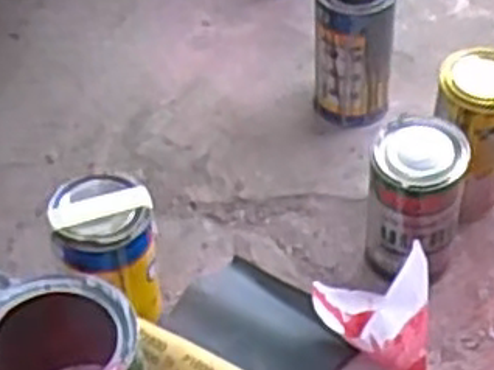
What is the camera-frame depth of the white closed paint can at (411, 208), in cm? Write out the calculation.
Edge pixels: (405, 117), (391, 279)
Real size across the line of sight ≈ 13.0 cm
Apparent size = √((405 − 391)² + (279 − 117)²) = 163 px
Focal length ≈ 970 px
Depth = focal length × real size ÷ apparent size = 970 × 13.0 ÷ 163 = 77.4 cm
